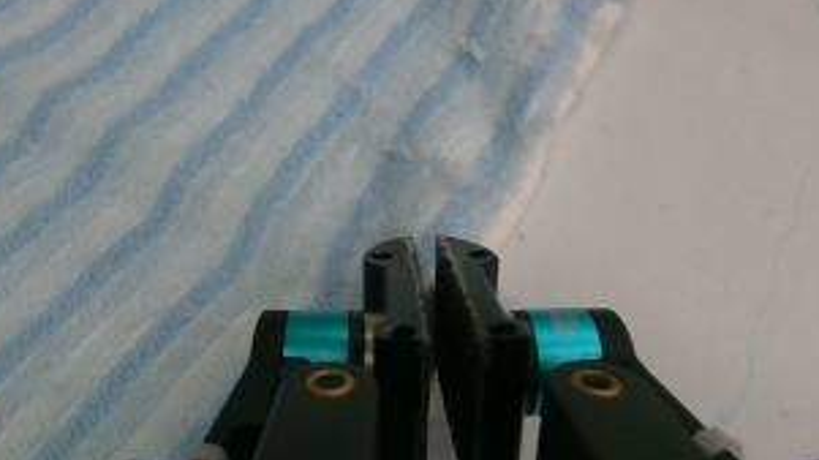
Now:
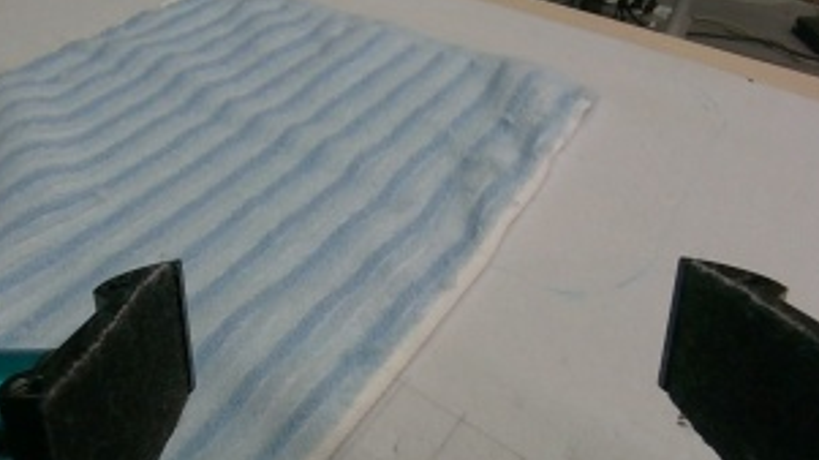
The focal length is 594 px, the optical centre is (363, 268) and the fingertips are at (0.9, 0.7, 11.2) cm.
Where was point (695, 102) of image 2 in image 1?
[798, 0]
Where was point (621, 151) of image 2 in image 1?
[677, 117]
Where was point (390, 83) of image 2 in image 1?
out of view
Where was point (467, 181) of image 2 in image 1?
[391, 206]
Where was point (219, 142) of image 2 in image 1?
out of view
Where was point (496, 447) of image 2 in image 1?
out of view
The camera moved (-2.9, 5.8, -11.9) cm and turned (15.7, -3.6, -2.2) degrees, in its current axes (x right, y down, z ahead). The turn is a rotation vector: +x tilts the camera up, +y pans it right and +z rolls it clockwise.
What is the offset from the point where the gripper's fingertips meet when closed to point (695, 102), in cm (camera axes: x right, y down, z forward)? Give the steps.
Match in image 1: (798, 0)
Lens distortion: small
Corrected for the turn = (798, 0) rotated by (-15.7, 3.6, 2.2) degrees = (828, 187)
Parallax in x = 828 - 695 = 133 px
Pixels from centre = 828 - 363 = 465 px
Depth = (focal length * move right - pixels from centre * move ahead) / parallax = (594 * (-2.9) - 465 * (-11.9)) / 133 = (-1722.6 - (-5533.5)) / 133 = 3810.9 / 133 = 28.7 cm
Right of the camera ~ 16.2 cm
Down from the camera ~ -8.1 cm
From the fingertips = (right, down, depth) - fingertips = (16.2, -8.1, 28.7) - (0.9, 0.7, 11.2) = (15.3, -8.8, 17.5) cm
Is that point where the fingertips would close? no
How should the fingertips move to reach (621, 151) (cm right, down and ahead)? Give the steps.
Match in image 1: (677, 117)
Lens distortion: small
Corrected for the turn = (677, 117) rotated by (-15.7, 3.6, 2.2) degrees = (719, 293)
Parallax in y = 293 - 151 = 142 px
Pixels from centre = 293 - 268 = 25 px
Depth = (focal length * move down - pixels from centre * move ahead) / parallax = (594 * 5.8 - 25 * (-11.9)) / 142 = (3445.2 - (-297.5)) / 142 = 3742.7 / 142 = 26.4 cm
Right of the camera = (x - centre x) * depth / focal length = (621 - 363) * 26.4 / 594 = 11.5 cm
Down from the camera = (y - centre y) * depth / focal length = (151 - 268) * 26.4 / 594 = -5.2 cm
From the fingertips = (right, down, depth) - fingertips = (11.5, -5.2, 26.4) - (0.9, 0.7, 11.2) = (10.6, -5.9, 15.2) cm
Is that point where the fingertips would close? no
